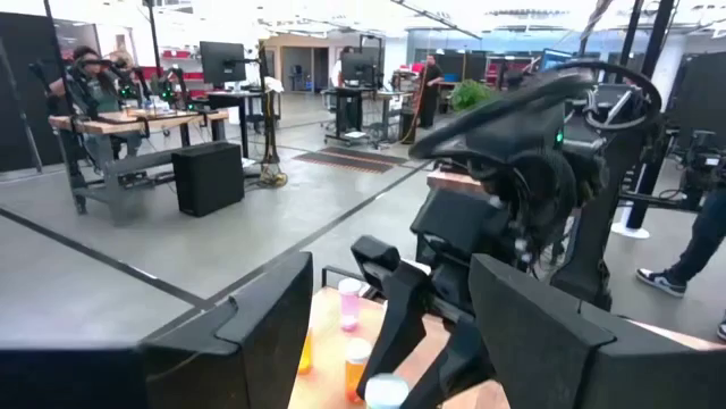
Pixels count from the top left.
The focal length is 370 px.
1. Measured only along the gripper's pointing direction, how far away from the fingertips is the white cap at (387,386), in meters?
Still 0.076 meters.
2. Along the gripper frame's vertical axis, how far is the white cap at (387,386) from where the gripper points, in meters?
It's 0.124 meters down.
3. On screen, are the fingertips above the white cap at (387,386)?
Yes.
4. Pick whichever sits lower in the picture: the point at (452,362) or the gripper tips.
In the picture, the point at (452,362) appears lower than the gripper tips.
